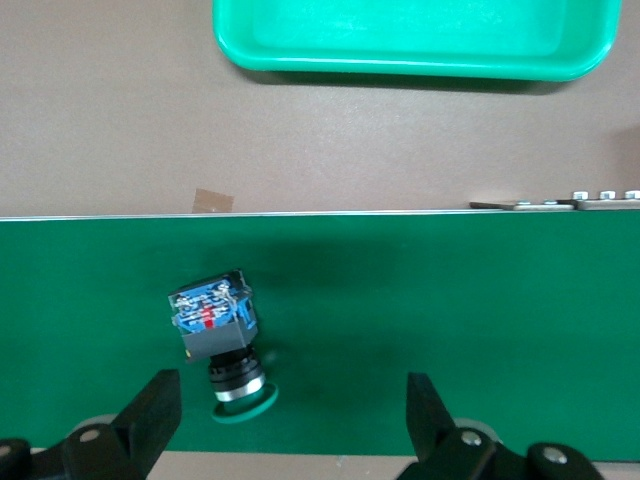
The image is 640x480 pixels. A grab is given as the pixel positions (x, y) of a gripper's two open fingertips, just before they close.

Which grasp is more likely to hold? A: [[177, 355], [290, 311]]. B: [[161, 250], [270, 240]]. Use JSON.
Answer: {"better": "A", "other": "misses"}

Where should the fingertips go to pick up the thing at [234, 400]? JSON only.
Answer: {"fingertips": [[177, 354], [292, 325]]}

